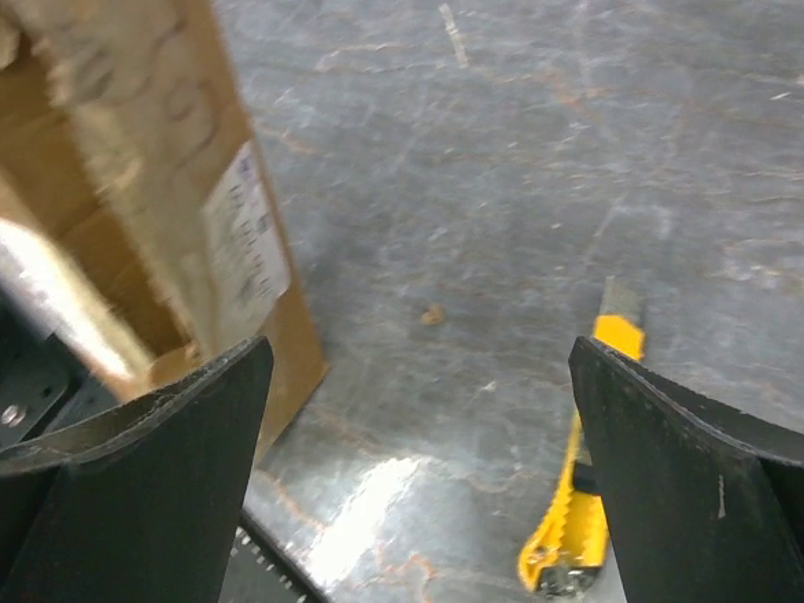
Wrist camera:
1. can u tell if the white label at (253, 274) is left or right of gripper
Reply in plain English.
To reach the white label at (253, 274), the hand has to go left.
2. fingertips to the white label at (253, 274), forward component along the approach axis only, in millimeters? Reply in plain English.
The remaining forward travel before the fingers are even with the white label at (253, 274) is 45 millimeters.
